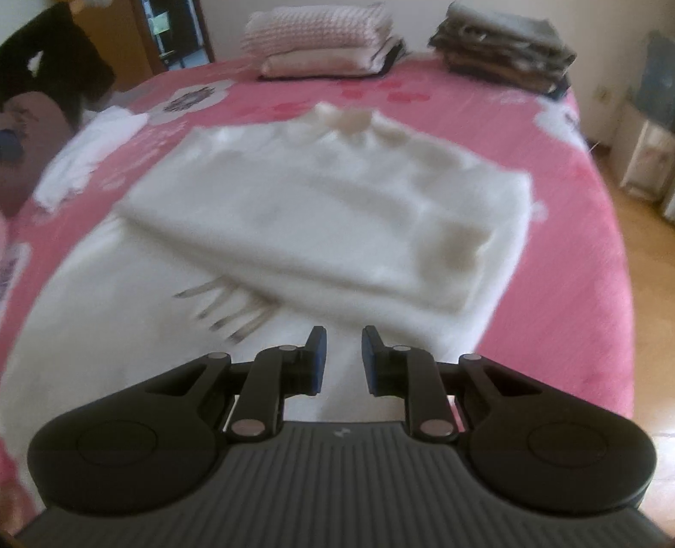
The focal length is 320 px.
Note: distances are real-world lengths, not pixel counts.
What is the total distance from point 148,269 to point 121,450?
0.923 feet

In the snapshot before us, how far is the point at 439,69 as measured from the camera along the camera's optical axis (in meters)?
0.53

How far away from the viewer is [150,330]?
23.6cm

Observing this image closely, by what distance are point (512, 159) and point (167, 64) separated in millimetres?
2780

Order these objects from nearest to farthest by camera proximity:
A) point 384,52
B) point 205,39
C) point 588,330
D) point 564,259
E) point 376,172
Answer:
point 588,330 → point 564,259 → point 376,172 → point 384,52 → point 205,39

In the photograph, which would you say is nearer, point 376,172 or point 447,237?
point 447,237

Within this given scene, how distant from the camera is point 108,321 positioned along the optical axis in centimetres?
24.7

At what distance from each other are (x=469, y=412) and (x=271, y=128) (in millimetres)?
433

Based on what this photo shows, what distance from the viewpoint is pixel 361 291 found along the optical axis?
216 millimetres

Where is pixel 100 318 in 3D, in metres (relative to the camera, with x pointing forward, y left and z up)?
(0.250, 0.231, -0.046)

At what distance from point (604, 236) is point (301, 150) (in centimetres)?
35.1

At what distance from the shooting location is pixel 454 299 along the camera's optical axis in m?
0.20

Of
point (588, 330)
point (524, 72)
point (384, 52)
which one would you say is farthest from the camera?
point (384, 52)

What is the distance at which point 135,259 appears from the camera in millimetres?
292

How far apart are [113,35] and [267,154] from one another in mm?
2534

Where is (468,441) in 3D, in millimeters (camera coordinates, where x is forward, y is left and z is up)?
(53, -25, -33)

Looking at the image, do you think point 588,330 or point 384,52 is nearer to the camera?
point 588,330

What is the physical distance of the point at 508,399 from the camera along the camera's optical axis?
62mm

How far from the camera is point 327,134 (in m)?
0.37

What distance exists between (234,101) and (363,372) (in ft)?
1.88

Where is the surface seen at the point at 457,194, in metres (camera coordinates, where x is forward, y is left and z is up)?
(0.254, -0.102, 0.067)

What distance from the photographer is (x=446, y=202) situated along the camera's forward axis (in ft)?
0.83

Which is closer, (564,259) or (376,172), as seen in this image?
(564,259)
